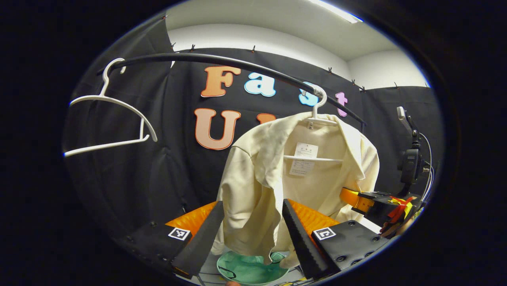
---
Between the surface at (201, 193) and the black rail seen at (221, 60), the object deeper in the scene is the surface at (201, 193).
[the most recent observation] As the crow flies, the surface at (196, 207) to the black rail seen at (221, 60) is 1.179 metres.
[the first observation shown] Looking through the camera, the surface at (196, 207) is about 0.920 metres away.
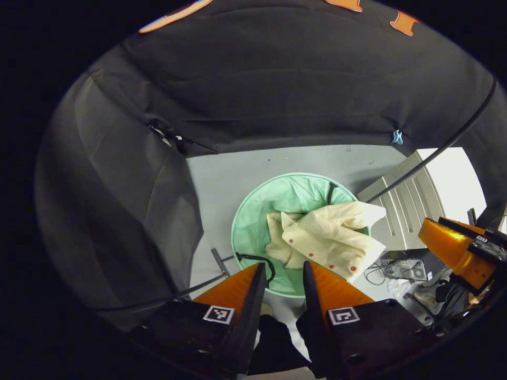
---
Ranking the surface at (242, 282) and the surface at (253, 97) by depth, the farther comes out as the surface at (253, 97).
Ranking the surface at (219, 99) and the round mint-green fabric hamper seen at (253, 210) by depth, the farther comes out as the surface at (219, 99).
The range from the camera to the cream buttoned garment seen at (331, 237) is 0.395 metres.
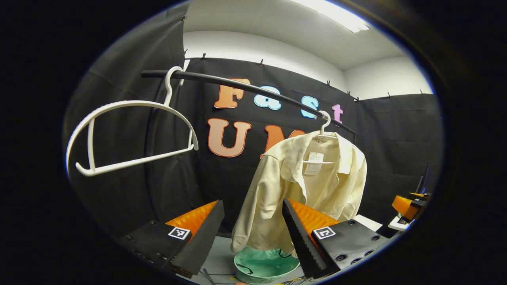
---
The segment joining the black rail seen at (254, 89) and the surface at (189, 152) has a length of 0.888 metres.
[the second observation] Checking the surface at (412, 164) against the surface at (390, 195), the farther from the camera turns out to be the surface at (390, 195).
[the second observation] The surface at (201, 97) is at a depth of 0.612 metres.
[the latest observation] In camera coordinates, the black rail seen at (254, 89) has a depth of 0.248 metres.
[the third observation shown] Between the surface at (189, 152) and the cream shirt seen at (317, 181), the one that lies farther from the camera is the surface at (189, 152).
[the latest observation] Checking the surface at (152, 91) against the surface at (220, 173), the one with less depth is the surface at (152, 91).
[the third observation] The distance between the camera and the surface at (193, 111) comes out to 0.926 metres.
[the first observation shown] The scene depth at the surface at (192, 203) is 0.914 metres.
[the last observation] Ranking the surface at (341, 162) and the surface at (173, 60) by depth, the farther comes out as the surface at (173, 60).
